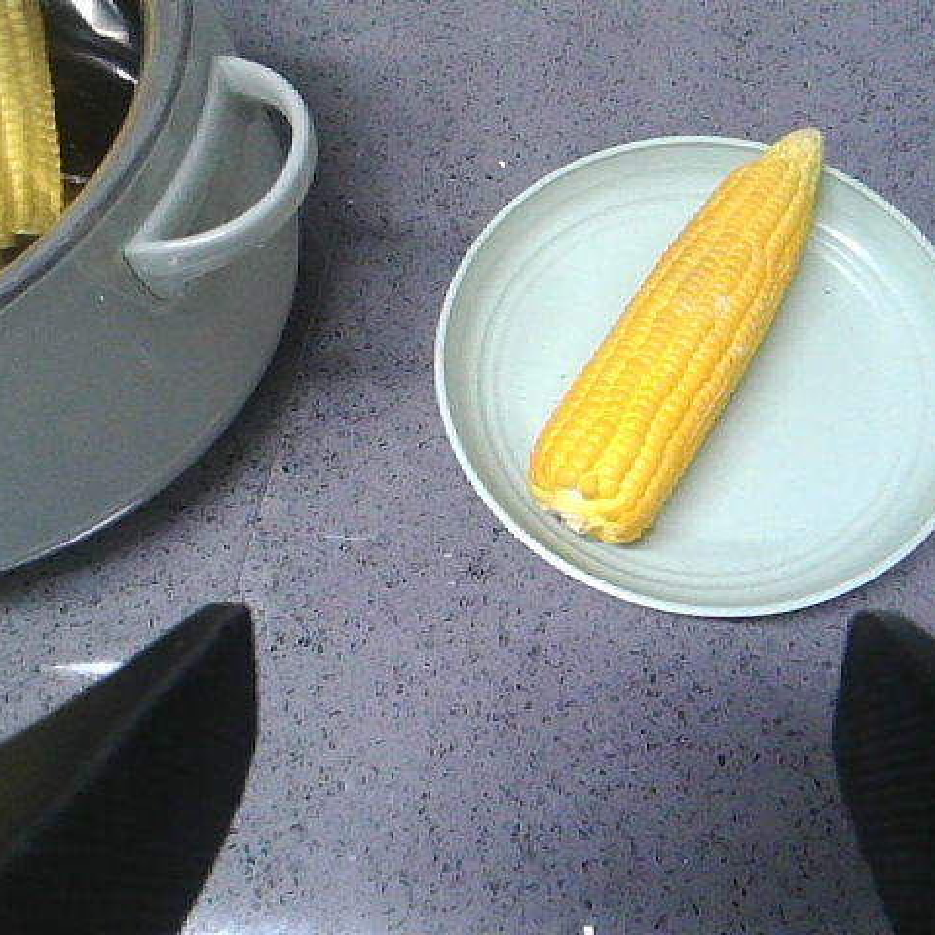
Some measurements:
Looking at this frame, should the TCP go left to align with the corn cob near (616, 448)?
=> no
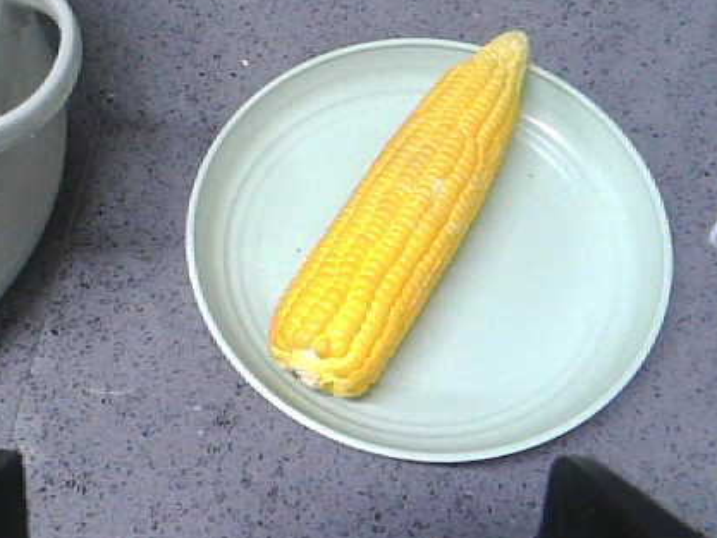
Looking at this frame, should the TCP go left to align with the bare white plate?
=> no
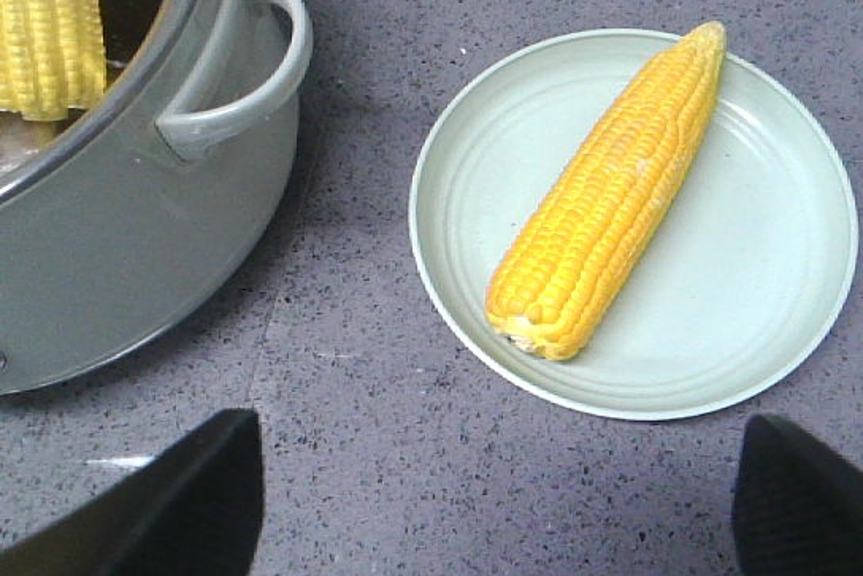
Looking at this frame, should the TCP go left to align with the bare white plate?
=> no
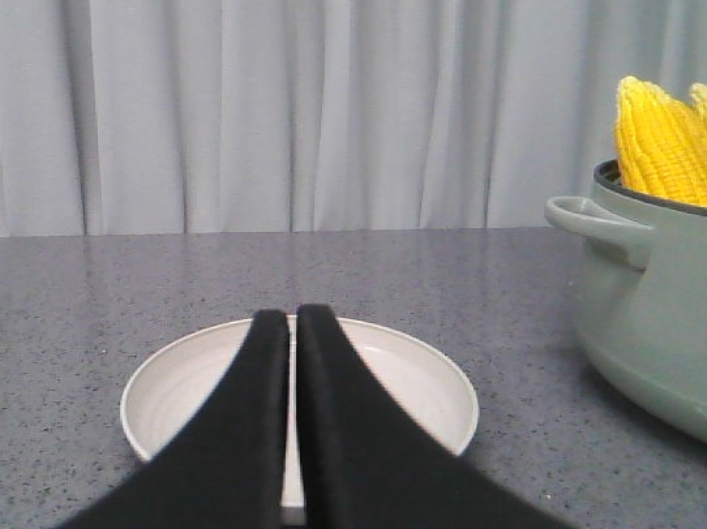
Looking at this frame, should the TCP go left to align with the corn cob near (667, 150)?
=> no
